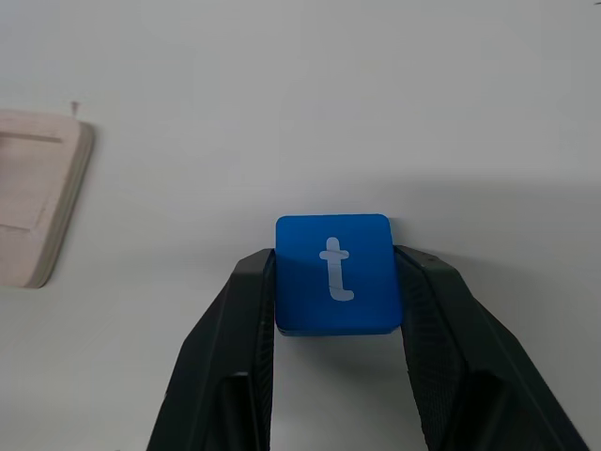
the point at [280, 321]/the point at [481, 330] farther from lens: The point at [280, 321]
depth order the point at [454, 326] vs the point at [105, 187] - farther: The point at [105, 187]
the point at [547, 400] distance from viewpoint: 5.8 centimeters
